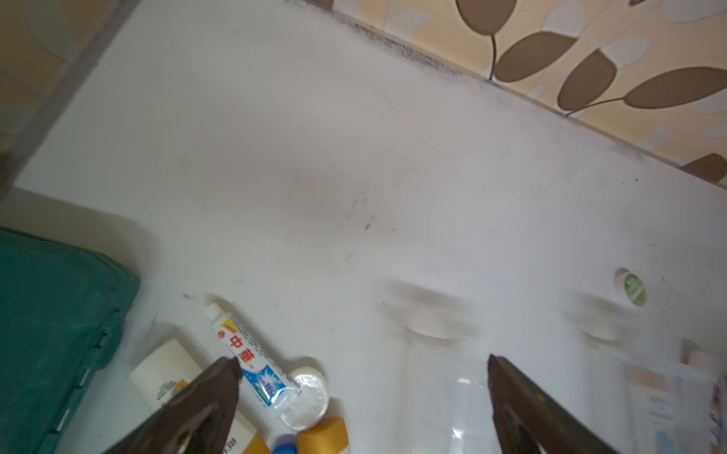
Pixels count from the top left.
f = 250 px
In the image from the wrist camera, what shift lines the gripper up on the round soap near <309, 394>? Answer in cm.
Left 4.7 centimeters, then down 14.0 centimeters.
Looking at this frame, how far are the fingertips from the tube near <248, 358>? Answer in cm.
16.3 centimeters.
Guess how far the round soap near <309, 394> is from the lens. Answer in cm.
22.6 centimeters.
